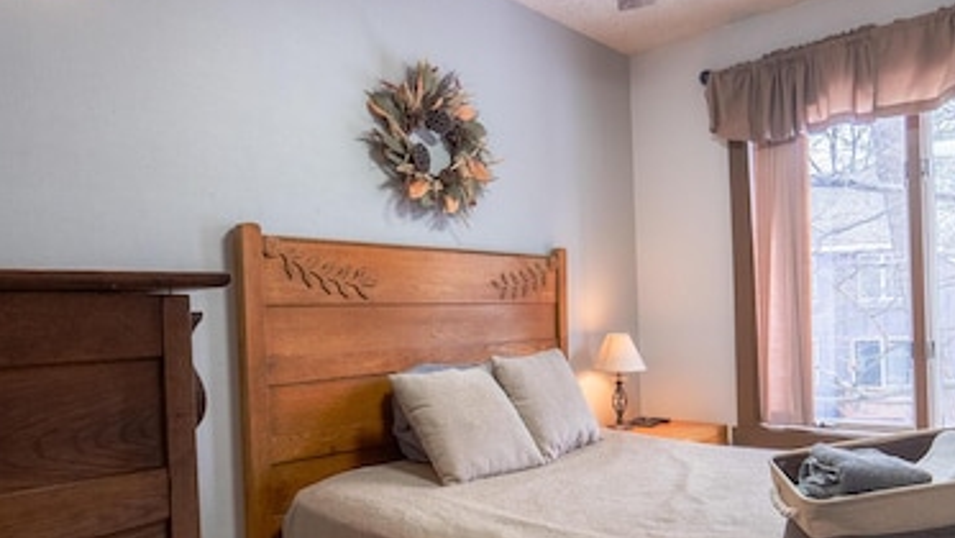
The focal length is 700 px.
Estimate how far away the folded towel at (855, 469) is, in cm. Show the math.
Opposite edges: (798, 489), (928, 471)
True span ≈ 23.0 cm
Span in pixels = √((928 − 798)² + (489 − 471)²) = 131 px
Depth = focal length × true span / span in pixels = 700 × 23.0 / 131 = 122.9 cm
